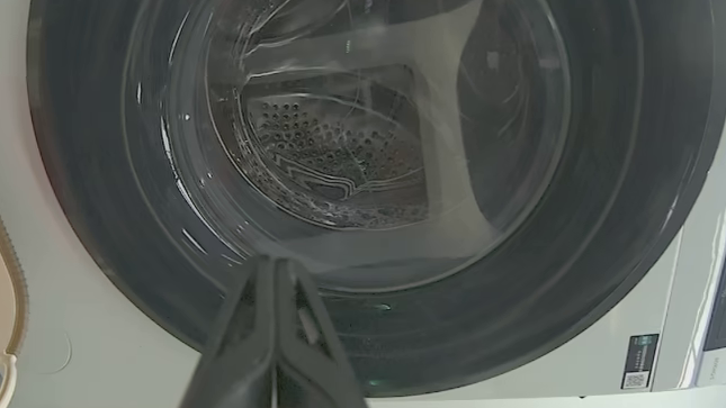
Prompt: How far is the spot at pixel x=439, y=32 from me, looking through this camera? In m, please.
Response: It's roughly 0.422 m from the lens.

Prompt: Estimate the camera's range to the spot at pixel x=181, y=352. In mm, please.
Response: About 535 mm from the camera.

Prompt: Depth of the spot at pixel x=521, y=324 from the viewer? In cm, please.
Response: Depth: 45.0 cm.

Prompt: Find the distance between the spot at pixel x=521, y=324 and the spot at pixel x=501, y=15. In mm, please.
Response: 234 mm

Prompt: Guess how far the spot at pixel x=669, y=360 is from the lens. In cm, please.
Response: Depth: 49.7 cm.

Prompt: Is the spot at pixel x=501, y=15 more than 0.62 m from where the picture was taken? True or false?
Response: False

